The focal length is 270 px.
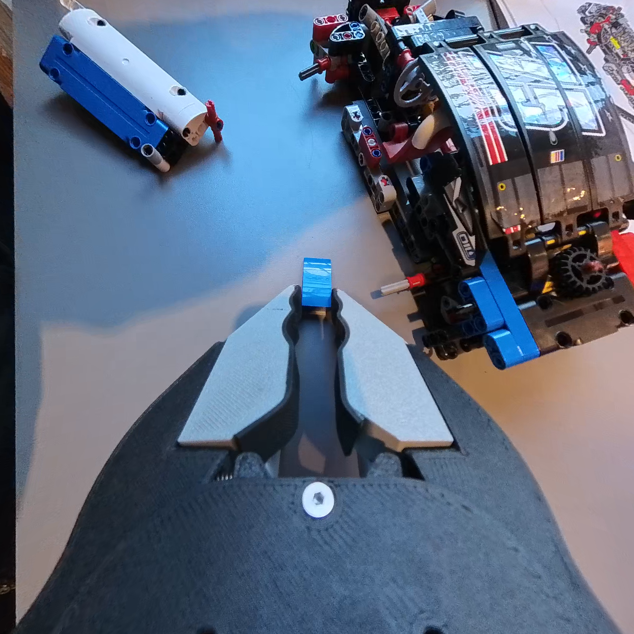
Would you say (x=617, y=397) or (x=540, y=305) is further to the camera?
(x=617, y=397)

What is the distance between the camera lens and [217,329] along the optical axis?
0.15m

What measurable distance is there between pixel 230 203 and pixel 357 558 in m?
0.17

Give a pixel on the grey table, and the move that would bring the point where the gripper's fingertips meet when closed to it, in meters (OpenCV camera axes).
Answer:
[205, 212], offset (-0.067, -0.050, 0.010)

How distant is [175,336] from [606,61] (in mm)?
383

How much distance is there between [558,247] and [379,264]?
0.08 meters

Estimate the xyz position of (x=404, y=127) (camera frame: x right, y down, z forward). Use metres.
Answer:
(0.050, -0.109, 0.153)

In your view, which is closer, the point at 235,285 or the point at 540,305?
the point at 540,305

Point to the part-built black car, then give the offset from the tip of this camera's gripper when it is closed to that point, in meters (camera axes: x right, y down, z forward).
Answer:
(508, 178), offset (0.074, -0.040, -0.050)

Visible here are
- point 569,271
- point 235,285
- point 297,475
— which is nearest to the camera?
point 569,271

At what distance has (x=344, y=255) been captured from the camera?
16.2 cm

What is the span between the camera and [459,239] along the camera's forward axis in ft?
0.36

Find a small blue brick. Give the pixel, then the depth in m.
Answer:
[317, 281], 0.150 m

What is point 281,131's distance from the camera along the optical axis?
0.18 metres

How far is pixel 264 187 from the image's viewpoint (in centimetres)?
17.0

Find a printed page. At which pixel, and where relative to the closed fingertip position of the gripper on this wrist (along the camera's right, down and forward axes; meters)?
(610,41), offset (0.242, -0.212, 0.066)

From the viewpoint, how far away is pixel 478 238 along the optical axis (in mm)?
104

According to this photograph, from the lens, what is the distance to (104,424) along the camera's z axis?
13.1 cm

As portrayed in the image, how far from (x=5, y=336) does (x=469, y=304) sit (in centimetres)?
22.7

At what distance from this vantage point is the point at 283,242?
0.16 metres

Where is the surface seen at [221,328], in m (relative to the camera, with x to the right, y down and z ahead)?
(-0.053, 0.006, 0.146)
